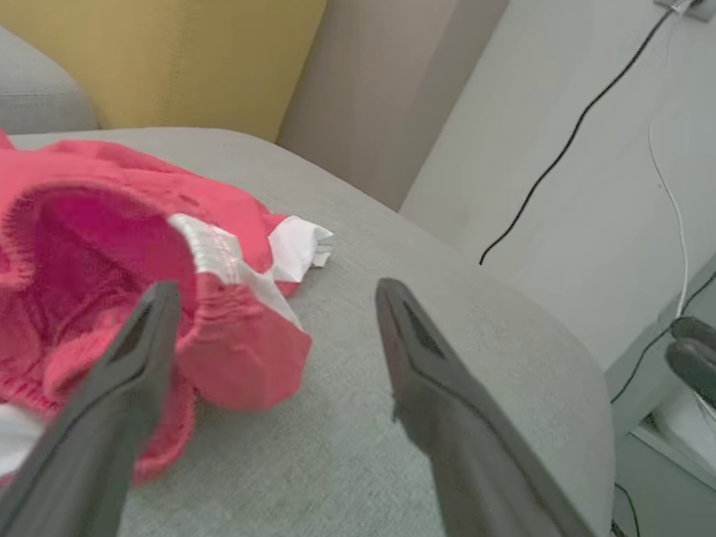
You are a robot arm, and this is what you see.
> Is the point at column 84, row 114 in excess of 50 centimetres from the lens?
yes
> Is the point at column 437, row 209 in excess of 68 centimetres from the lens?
yes
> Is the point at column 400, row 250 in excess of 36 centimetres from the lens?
yes
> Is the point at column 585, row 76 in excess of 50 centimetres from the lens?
yes
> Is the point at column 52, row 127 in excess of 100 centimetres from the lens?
no
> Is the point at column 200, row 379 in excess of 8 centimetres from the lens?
yes
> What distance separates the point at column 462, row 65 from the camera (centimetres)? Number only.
88.9
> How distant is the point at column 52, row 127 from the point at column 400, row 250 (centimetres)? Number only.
45.4
